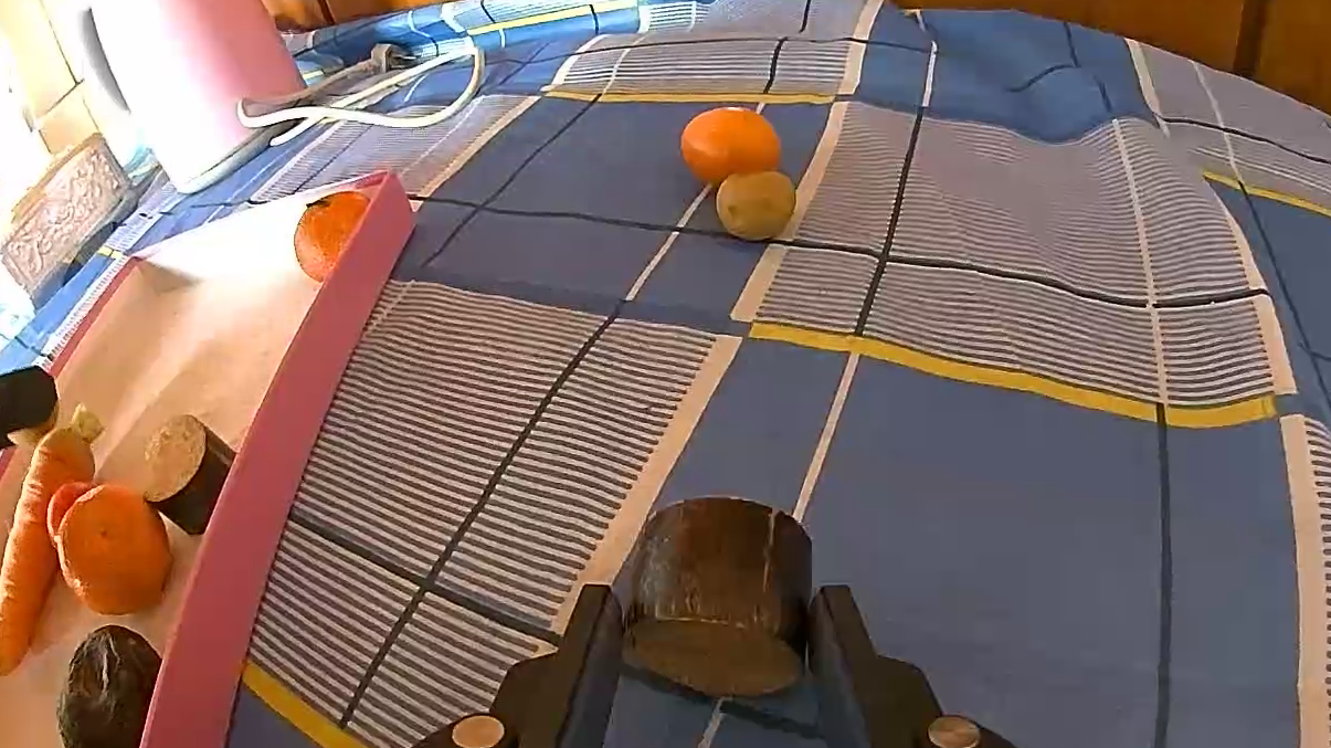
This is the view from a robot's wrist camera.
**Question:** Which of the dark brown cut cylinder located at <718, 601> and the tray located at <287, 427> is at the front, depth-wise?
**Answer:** dark brown cut cylinder

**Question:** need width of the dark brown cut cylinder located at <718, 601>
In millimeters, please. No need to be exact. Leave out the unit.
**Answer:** 32

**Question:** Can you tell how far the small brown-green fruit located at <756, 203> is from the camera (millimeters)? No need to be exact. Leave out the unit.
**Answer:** 222

